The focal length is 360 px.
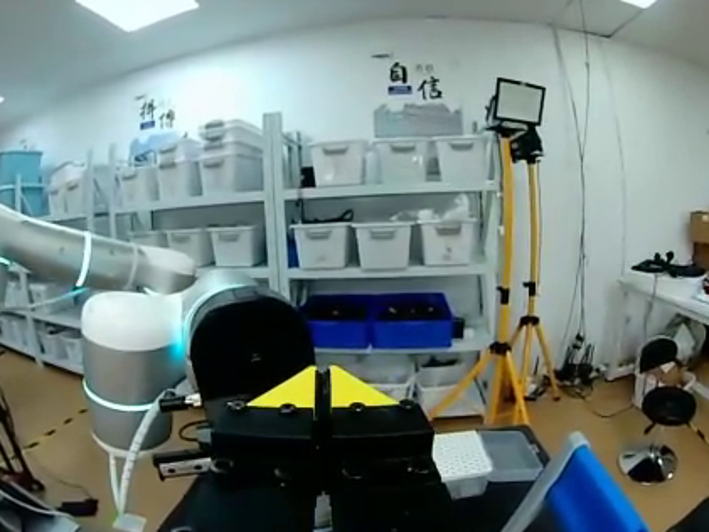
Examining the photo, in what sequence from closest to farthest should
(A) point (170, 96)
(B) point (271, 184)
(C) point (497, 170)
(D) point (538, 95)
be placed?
(D) point (538, 95) → (C) point (497, 170) → (B) point (271, 184) → (A) point (170, 96)

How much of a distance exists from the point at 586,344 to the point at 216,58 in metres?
3.581

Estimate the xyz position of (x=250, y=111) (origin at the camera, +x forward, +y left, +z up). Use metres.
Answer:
(2.270, 0.729, 1.088)

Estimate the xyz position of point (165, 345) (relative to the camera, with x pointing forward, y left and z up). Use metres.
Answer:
(0.285, 0.169, -0.076)

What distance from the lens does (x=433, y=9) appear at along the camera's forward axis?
1925 millimetres

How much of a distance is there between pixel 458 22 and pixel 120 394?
2.741m

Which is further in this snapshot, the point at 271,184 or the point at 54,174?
the point at 54,174

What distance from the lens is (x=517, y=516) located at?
0.294m

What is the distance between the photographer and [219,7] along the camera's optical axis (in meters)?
1.721

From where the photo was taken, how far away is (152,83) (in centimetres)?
230.1

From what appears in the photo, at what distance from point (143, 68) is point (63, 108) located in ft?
3.782

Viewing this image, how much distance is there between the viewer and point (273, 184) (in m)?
1.784

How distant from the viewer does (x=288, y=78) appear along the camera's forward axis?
2.211 meters

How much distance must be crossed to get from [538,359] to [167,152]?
2.806 metres

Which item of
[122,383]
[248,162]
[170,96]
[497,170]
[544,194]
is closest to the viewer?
[122,383]

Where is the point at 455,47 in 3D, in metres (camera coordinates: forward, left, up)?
(2.069, -0.738, 1.494)

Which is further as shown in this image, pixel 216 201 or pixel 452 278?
pixel 452 278

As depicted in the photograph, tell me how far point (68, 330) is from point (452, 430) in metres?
3.140

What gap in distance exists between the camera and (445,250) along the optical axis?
1714mm

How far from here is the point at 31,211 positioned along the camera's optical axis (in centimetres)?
222.1

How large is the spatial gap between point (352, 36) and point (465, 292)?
1.936 meters

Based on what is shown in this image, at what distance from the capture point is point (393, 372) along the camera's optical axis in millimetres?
2044

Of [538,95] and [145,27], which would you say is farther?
[145,27]
